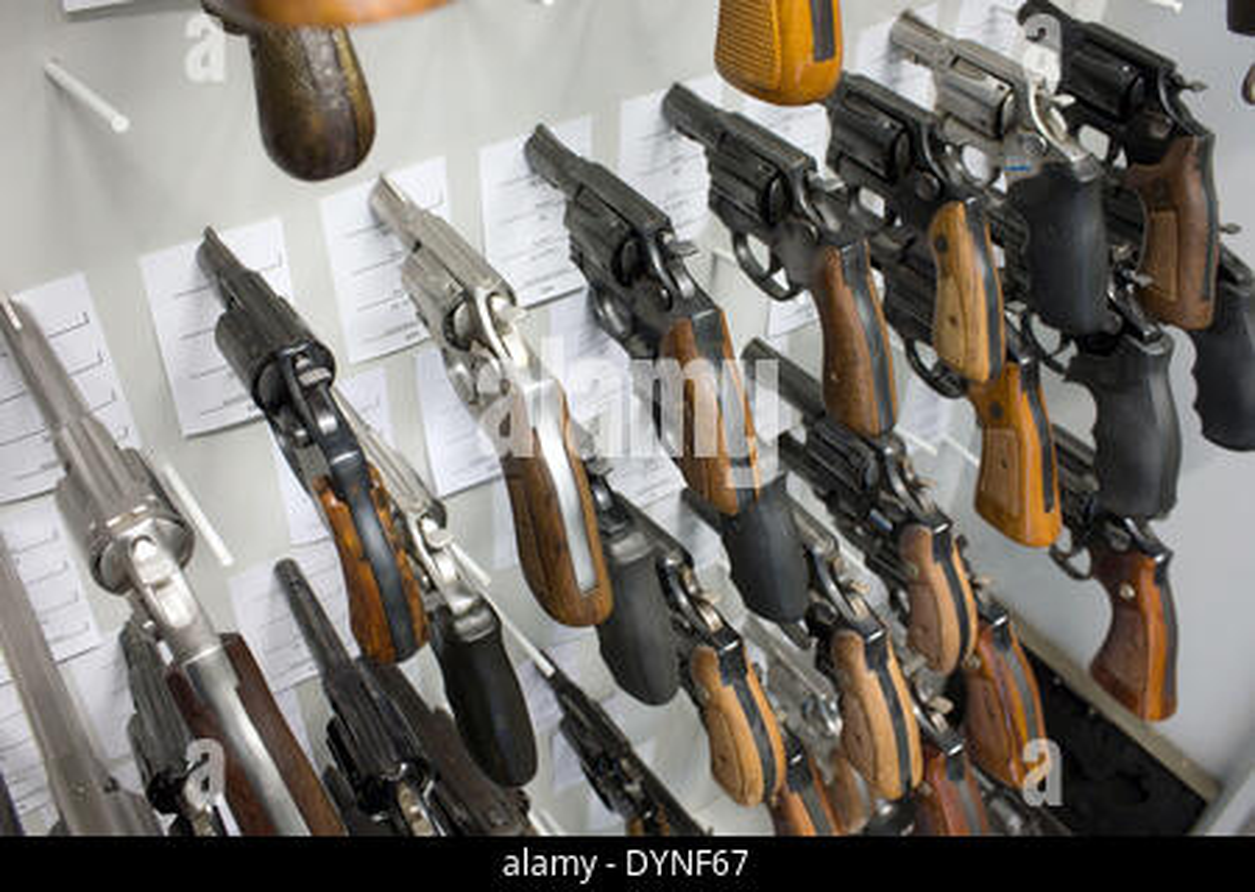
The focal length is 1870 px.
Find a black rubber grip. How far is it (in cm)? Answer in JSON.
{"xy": [1133, 425], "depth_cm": 99.6}
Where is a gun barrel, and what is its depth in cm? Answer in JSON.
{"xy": [310, 620], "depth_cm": 94.9}
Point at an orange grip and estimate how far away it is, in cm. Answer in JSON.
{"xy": [553, 533], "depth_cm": 83.5}
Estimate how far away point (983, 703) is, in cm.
108.4
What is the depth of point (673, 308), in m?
0.868
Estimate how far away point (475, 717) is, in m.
0.860
